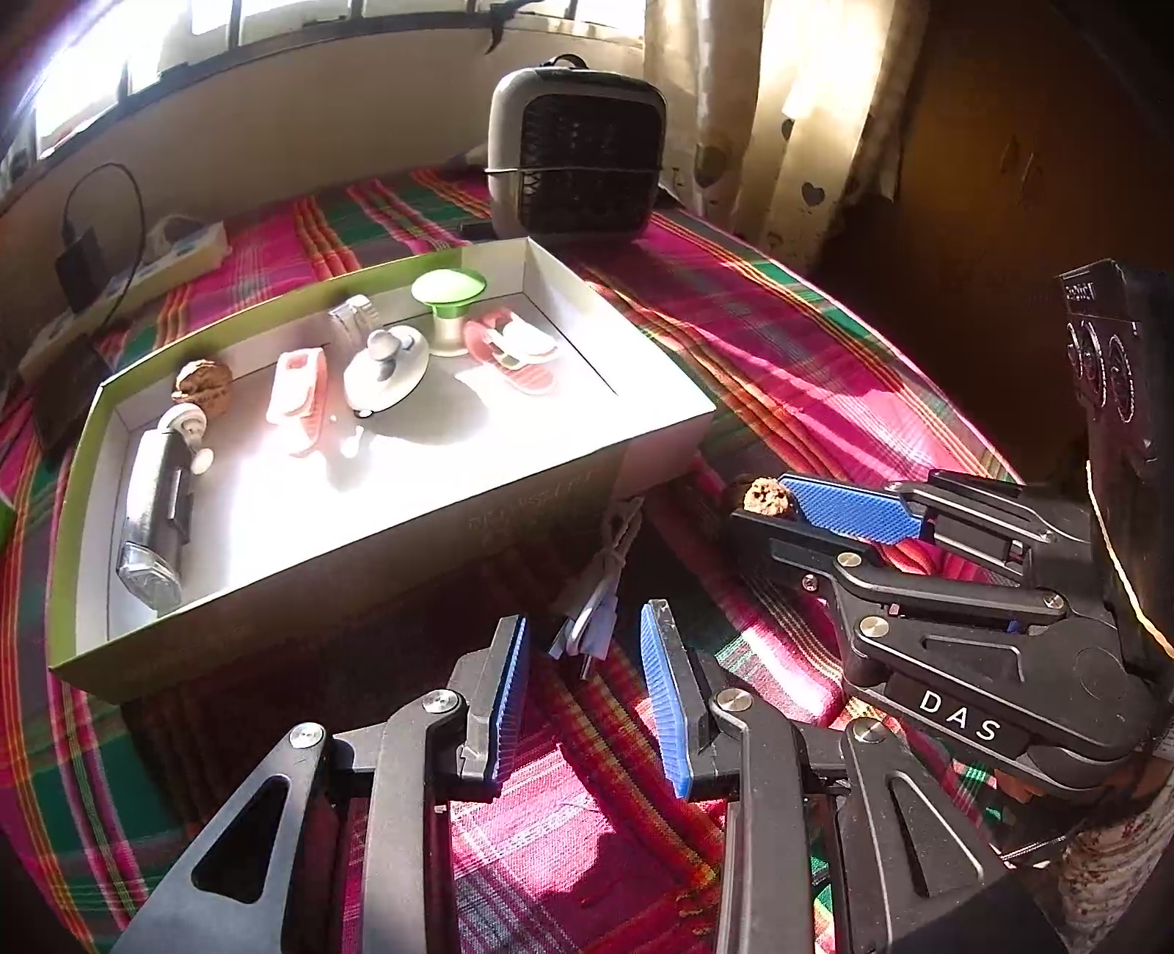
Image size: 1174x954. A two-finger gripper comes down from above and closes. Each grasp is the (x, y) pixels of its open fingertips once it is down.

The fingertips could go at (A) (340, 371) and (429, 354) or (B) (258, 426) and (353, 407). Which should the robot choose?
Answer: B

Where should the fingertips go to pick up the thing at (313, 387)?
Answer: [[262, 420], [349, 404]]

